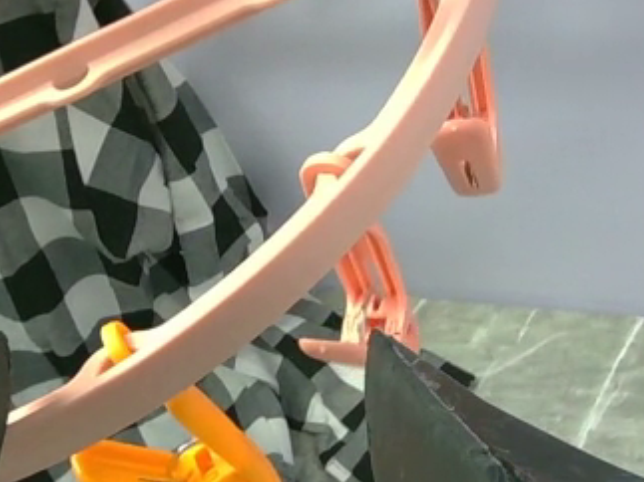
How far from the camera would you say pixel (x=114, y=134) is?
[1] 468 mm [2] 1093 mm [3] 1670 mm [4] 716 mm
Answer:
[1] 468 mm
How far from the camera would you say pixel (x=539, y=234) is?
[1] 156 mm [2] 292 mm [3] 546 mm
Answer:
[3] 546 mm
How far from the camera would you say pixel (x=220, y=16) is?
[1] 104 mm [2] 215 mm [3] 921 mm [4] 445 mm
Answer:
[2] 215 mm
